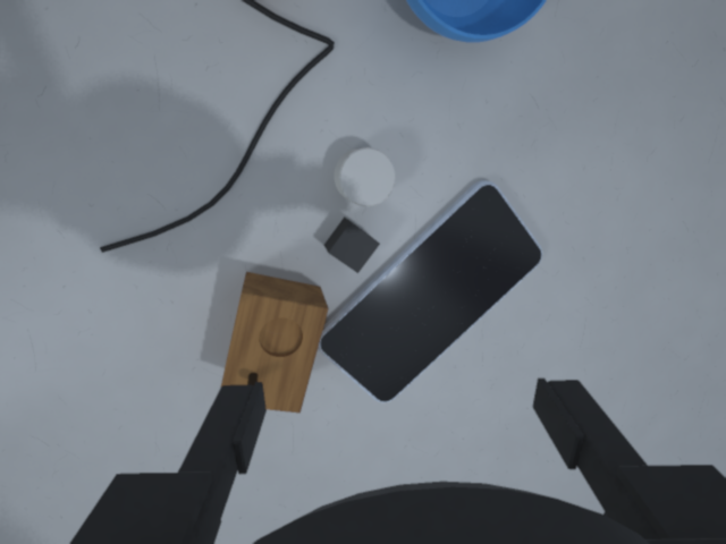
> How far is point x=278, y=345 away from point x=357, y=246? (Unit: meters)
0.068
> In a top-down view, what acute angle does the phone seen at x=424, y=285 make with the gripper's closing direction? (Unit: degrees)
41
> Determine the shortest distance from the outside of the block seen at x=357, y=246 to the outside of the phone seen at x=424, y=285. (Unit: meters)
0.017
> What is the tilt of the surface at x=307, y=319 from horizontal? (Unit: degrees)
0
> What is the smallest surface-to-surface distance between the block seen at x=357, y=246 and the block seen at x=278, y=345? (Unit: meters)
0.022
